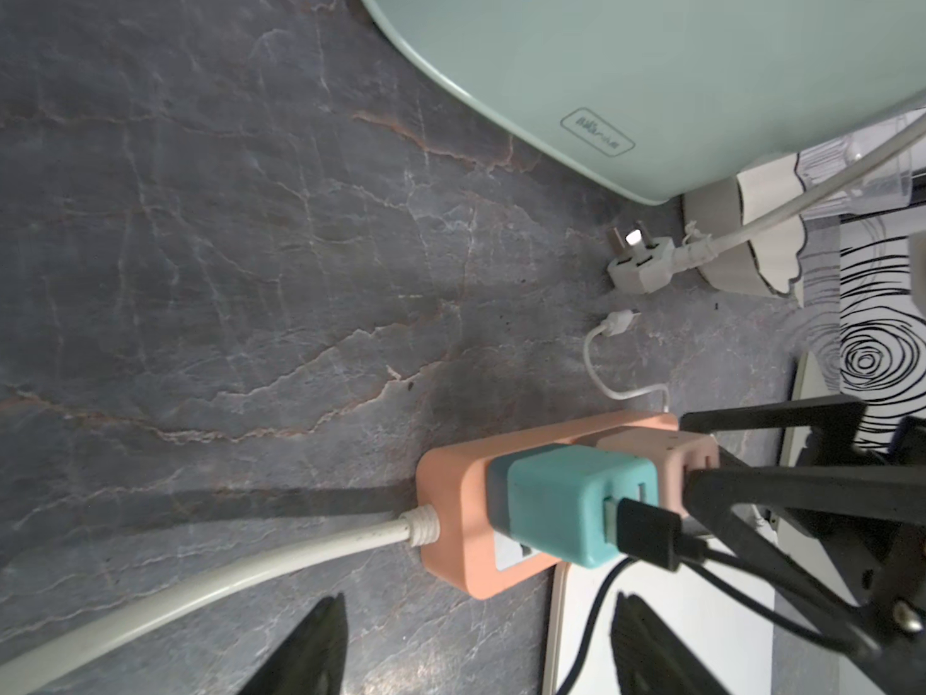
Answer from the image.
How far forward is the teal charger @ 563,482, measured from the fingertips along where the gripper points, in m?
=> ~0.038 m
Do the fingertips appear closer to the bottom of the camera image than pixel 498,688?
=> no
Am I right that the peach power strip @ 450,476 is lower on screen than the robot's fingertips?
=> no
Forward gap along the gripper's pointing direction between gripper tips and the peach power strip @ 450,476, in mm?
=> ~60 mm
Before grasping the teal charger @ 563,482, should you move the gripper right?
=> yes
